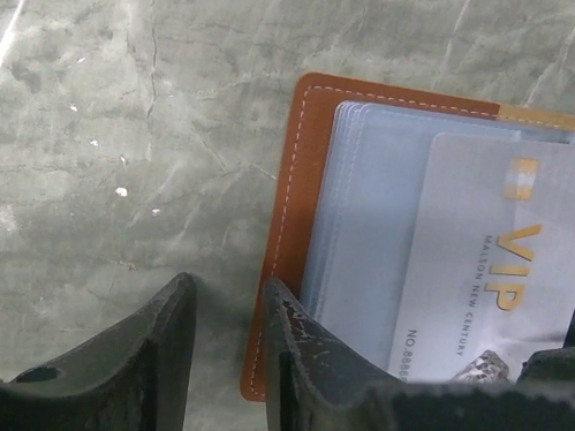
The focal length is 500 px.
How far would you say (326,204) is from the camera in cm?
14.3

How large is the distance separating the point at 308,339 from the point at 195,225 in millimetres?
63

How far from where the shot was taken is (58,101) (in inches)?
5.13

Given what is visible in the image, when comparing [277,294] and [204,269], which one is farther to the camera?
[204,269]

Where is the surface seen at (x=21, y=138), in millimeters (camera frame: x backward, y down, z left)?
(-131, -21, 73)

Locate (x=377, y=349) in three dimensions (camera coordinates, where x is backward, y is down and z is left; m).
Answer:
(-0.150, 0.040, -0.026)

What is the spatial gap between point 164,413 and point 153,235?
61mm

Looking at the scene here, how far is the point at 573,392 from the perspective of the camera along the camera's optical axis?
1.36 inches

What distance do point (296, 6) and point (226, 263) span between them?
0.245ft

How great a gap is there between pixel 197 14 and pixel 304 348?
9.0 cm

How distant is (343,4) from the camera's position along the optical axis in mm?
134

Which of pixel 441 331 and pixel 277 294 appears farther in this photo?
pixel 441 331

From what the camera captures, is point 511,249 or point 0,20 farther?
point 511,249

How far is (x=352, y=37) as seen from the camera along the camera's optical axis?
0.448 feet

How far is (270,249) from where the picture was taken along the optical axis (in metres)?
0.15

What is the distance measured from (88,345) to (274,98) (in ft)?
0.27

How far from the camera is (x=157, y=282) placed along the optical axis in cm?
14.9

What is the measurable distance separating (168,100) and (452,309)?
0.10 meters

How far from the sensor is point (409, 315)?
0.484ft

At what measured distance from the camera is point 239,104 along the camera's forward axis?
0.450 feet

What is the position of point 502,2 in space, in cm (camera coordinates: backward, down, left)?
(-14.0, -5.7, -5.8)
